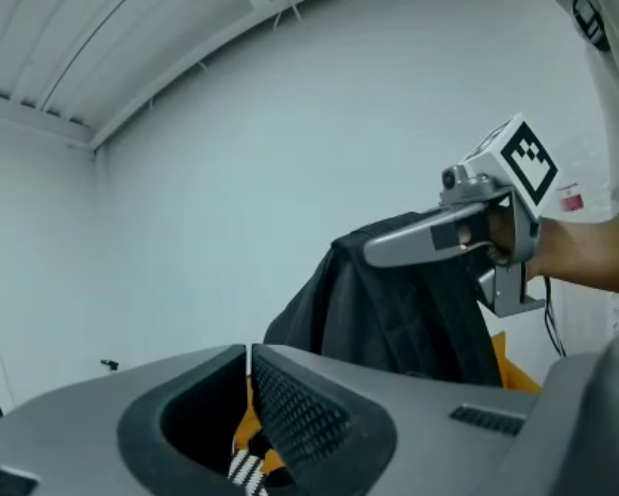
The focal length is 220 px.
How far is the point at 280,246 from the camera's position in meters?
1.335

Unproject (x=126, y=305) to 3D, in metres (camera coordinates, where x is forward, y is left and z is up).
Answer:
(1.597, 1.649, -0.572)

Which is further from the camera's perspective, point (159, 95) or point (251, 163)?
point (159, 95)

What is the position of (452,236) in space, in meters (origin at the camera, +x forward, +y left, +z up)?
(0.159, -0.105, 0.008)

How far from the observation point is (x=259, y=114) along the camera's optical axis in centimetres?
139.3

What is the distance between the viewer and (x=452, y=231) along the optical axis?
15.9cm

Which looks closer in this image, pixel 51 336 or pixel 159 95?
pixel 51 336

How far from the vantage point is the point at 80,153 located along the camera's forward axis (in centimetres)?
153.6

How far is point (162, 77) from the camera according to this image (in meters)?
1.335

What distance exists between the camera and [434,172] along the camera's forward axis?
1181mm

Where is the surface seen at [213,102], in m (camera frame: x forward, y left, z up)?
(1.479, 0.711, 1.180)

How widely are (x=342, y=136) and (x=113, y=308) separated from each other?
98.36 inches

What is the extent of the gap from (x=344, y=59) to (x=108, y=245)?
2.655m

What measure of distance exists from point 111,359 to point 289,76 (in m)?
2.877

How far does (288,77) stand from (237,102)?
0.418 m

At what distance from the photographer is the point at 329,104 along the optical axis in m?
1.300

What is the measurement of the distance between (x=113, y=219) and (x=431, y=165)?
268.7 cm

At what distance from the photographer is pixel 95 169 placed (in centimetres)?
171.0

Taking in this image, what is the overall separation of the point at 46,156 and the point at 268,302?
2613mm

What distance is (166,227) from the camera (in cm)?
152.4
